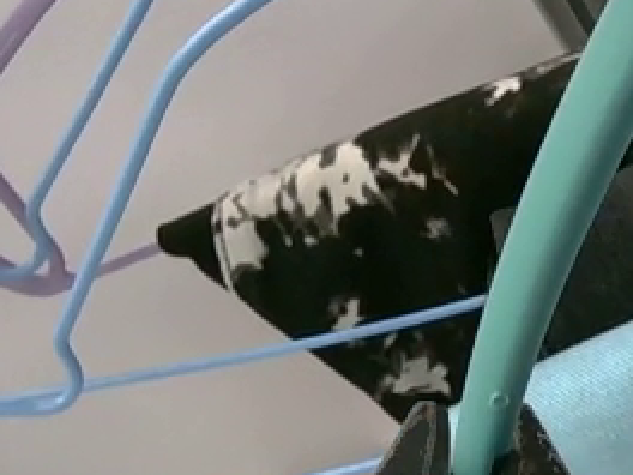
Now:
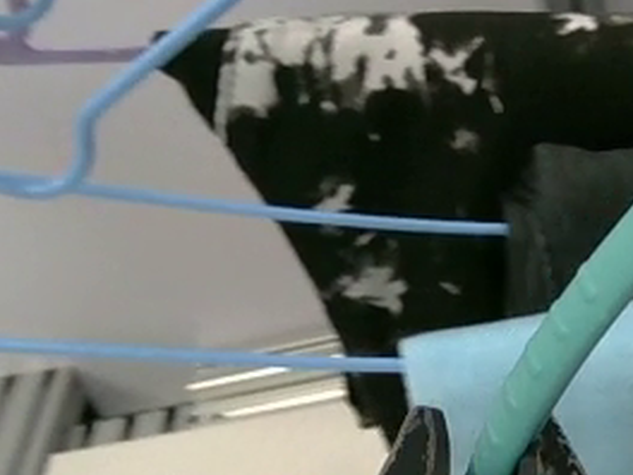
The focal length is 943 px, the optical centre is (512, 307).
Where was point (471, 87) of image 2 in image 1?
[423, 181]
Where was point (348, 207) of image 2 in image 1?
[362, 319]
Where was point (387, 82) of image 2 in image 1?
[350, 203]
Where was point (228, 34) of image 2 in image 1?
[213, 208]
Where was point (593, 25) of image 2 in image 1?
[518, 84]
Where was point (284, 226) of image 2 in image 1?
[316, 353]
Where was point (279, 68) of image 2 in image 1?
[258, 223]
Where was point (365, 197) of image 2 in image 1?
[373, 305]
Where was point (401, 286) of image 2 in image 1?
[442, 369]
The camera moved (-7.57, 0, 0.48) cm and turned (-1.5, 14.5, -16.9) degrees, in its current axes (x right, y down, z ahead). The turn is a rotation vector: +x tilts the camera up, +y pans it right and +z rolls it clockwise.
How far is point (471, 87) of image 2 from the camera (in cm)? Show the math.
Match in image 1: (423, 181)
Lens distortion: small
With the camera's turn undone = (423, 181) rotated by (1.5, -14.5, 16.9) degrees = (222, 91)
Disparity in x = 222 - 471 = -249 px
Pixels from centre = 222 - 512 = -290 px
Depth = (focal length * move right - pixels from centre * move ahead) / disparity = (943 * (-7.57) - (-290) * 0.48) / (-249) = (-7138.51 - (-139.2)) / (-249) = -6999.31 / (-249) = 28.1 cm
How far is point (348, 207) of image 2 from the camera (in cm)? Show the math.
Match in image 1: (362, 319)
Lens distortion: small
With the camera's turn undone = (362, 319) rotated by (1.5, -14.5, 16.9) degrees = (112, 210)
Disparity in x = 112 - 348 = -236 px
Pixels from centre = 112 - 512 = -400 px
Depth = (focal length * move right - pixels from centre * move ahead) / disparity = (943 * (-7.57) - (-400) * 0.48) / (-236) = (-7138.51 - (-192)) / (-236) = -6946.51 / (-236) = 29.4 cm
